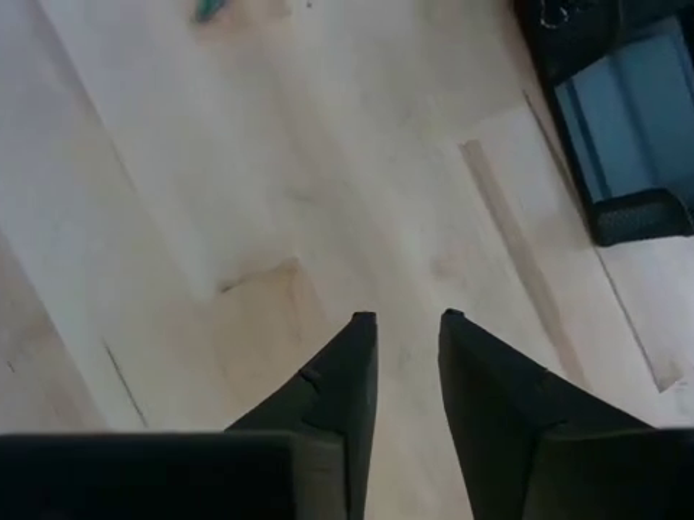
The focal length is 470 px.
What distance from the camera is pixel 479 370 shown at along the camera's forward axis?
0.076 m

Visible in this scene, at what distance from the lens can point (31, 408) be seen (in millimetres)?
170

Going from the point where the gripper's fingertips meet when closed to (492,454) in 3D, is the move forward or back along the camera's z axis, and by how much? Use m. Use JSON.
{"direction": "back", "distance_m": 0.036}

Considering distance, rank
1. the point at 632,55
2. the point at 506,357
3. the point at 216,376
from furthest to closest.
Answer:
1. the point at 632,55
2. the point at 216,376
3. the point at 506,357

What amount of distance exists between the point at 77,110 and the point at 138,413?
0.115 meters

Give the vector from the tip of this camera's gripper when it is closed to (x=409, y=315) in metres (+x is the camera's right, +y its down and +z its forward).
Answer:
(0.011, 0.006, 0.093)

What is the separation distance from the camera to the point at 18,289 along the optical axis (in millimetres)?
172

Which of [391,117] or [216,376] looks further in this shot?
[391,117]

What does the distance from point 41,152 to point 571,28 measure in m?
0.216

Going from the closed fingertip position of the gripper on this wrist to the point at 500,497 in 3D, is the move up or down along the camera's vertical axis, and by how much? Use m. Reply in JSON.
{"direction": "down", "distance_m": 0.018}

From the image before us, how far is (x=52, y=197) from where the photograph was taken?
176 mm

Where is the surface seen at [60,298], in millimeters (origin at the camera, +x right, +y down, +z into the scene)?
(-103, 14, 174)

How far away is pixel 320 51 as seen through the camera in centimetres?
20.0

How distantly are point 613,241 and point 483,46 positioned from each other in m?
0.110

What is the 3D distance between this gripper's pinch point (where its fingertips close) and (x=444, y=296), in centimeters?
10.1

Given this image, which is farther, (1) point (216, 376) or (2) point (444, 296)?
(2) point (444, 296)

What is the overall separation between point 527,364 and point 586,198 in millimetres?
173

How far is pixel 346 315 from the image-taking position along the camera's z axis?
196mm

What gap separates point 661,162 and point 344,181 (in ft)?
0.552

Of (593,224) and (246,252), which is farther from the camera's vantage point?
(593,224)

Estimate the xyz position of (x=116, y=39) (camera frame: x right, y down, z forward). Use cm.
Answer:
(-8.8, -8.5, 18.4)

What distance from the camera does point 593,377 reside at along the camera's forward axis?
21.9cm

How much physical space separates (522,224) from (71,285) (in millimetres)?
188

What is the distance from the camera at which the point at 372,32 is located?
0.206 metres

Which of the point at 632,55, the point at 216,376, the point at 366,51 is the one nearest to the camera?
the point at 216,376

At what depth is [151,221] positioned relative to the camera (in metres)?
0.182

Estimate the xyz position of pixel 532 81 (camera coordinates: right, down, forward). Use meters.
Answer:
(0.090, -0.086, 0.221)
